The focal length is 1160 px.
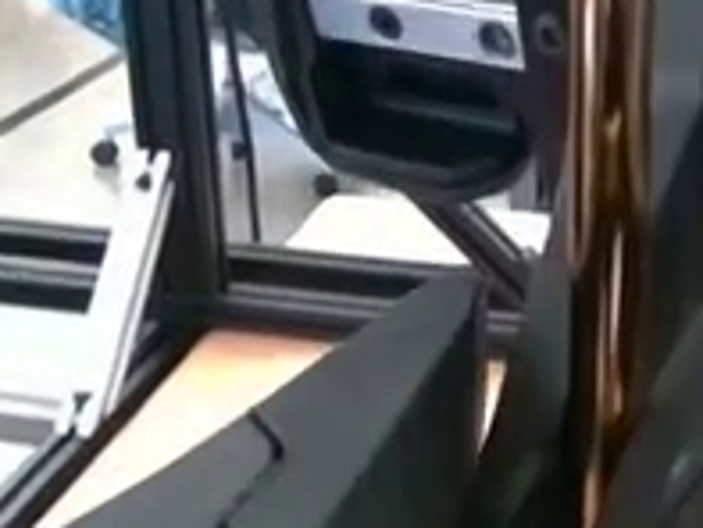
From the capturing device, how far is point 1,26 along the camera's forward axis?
4.142m

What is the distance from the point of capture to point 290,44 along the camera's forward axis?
189 mm

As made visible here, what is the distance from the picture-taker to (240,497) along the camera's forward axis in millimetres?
68

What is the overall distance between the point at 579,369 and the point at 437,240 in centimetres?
67.6

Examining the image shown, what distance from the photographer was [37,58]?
3.818 meters

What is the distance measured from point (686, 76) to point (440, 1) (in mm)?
60

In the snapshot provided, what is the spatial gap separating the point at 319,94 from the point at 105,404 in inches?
18.14

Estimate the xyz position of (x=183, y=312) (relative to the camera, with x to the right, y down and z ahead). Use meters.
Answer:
(-0.089, 0.025, 0.685)

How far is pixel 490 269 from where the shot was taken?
2.072 feet

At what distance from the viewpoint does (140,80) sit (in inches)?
25.21

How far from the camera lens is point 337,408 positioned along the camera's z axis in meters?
0.079

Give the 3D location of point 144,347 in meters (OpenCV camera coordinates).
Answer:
(-0.107, 0.043, 0.666)

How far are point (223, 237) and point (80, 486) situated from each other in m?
0.165

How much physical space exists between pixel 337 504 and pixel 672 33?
0.077 meters

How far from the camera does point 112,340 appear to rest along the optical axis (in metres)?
0.636

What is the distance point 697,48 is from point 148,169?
55.4cm

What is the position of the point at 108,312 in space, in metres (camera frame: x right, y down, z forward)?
(-0.121, 0.023, 0.640)

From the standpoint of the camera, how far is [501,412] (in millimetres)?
102
